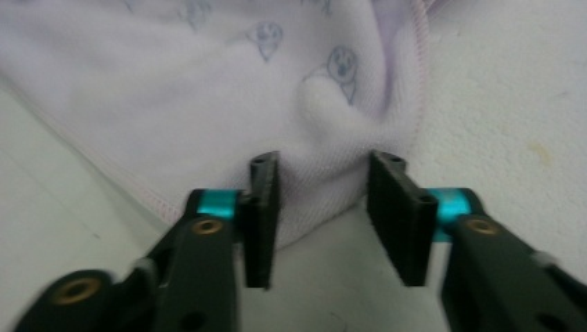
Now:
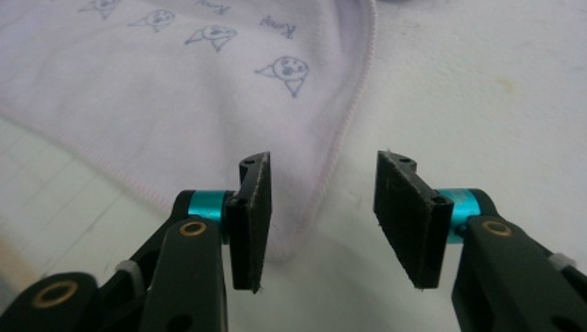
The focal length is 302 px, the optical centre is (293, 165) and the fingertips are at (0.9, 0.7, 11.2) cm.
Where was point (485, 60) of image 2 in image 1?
[511, 116]
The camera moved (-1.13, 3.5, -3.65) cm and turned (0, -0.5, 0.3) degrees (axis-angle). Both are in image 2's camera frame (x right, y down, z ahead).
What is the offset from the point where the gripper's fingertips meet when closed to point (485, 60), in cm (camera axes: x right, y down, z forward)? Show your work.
Same point in image 1: (511, 116)
Lens distortion: small
Corrected for the turn = (511, 116) rotated by (0, 0.5, -0.3) degrees = (515, 115)
Parallax in y = 115 - 60 = 55 px
Pixels from centre = 115 - 165 = -50 px
Depth = (focal length * move down - pixels from centre * move ahead) / parallax = (302 * 3.5 - (-50) * (-3.65)) / 55 = (1057 - 182.5) / 55 = 874.5 / 55 = 15.9 cm
Right of the camera: about 10.2 cm
Down from the camera: about -5.7 cm
Offset = (right, down, depth) - fingertips = (10.2, -5.7, 15.9) - (0.9, 0.7, 11.2) = (9.3, -6.4, 4.7) cm
Would the fingertips close on that exact spot? no
